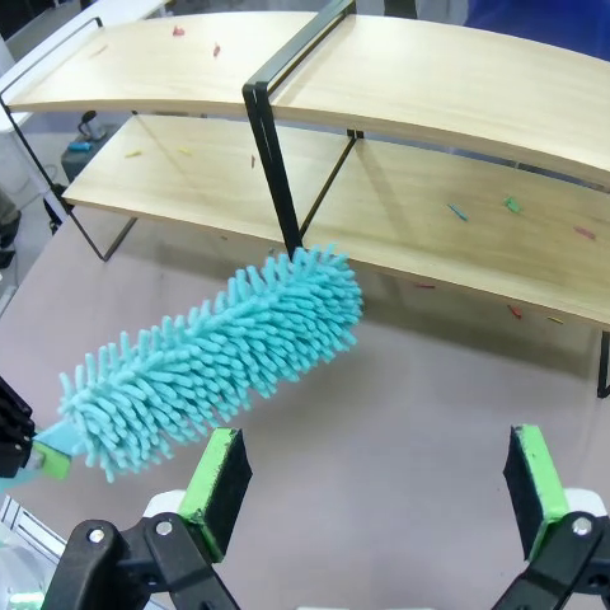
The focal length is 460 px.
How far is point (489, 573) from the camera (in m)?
0.452
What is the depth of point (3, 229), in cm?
199.5
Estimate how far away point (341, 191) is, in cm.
52.9
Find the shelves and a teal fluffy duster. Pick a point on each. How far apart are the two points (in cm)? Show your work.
Shelves: at (470, 89), depth ≈ 33.3 cm
Teal fluffy duster: at (217, 364), depth ≈ 34.7 cm
Gap across the image ≈ 29.7 cm
Depth gap = 34.7 − 33.3 = 1.4 cm
Distance = √(gap across the image² + depth gap²) = √(29.7² + 1.4²) = 29.7 cm
